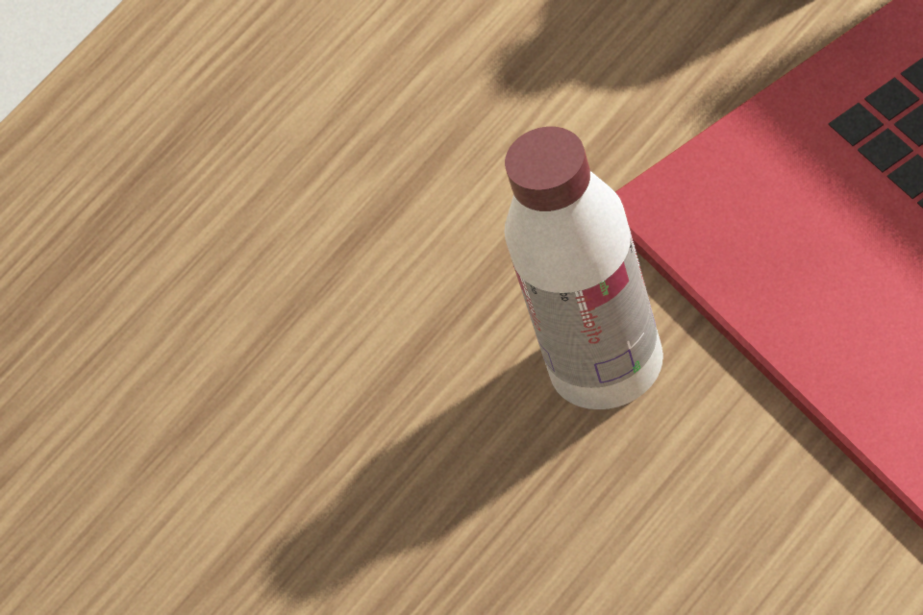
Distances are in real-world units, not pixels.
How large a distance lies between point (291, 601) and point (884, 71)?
0.330 metres

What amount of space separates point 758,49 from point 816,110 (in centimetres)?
5.5

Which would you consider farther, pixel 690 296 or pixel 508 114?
pixel 508 114

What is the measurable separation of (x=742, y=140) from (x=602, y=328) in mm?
135

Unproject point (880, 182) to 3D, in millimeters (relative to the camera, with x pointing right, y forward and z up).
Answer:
(168, 1348, 50)

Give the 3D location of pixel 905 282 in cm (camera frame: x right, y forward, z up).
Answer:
(17.4, 131.5, 1.0)

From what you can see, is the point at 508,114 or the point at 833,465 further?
the point at 508,114

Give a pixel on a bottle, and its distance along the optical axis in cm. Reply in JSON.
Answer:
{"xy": [579, 273], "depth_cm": 125.5}

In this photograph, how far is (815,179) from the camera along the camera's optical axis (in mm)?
1355

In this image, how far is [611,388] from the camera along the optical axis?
131.3cm

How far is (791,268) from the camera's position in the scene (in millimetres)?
1331

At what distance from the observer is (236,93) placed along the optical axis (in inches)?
57.74

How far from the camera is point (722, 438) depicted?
130.4cm

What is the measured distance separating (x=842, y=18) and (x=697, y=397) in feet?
0.655

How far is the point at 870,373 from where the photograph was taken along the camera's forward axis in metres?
1.293

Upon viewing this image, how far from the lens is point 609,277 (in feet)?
4.148

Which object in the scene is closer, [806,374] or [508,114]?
[806,374]

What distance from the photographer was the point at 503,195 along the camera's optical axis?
1400mm
